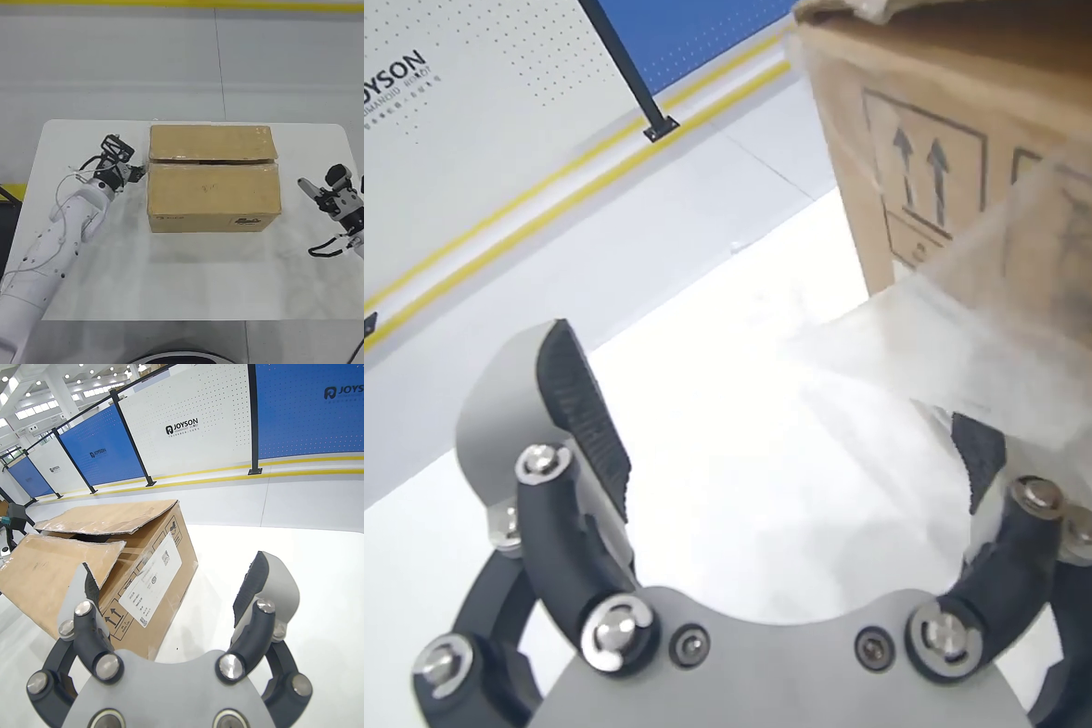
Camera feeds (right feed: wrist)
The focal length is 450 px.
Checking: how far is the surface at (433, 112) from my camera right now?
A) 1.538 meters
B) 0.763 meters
A)
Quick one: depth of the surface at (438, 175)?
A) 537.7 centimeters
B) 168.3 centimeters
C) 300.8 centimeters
B)
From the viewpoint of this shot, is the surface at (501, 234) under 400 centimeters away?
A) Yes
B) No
A)
